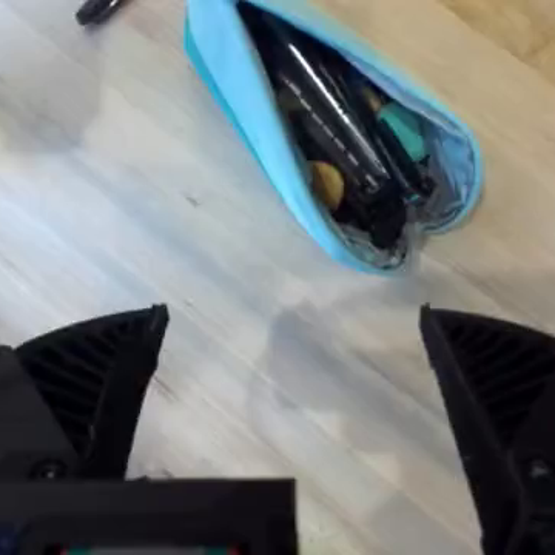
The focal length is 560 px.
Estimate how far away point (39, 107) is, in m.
0.431
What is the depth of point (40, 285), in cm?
43.7
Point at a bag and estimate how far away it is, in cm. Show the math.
Position in the image: (222, 45)
Edge pixels: (265, 170), (380, 56)
Span in pixels = sqrt((380 - 265)^2 + (170 - 56)^2) = 162 px
Physical span: about 9.5 cm
Distance from the camera = focal length * physical span / span in pixels = 560 * 9.5 / 162 = 32.8 cm
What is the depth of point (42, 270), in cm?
43.6
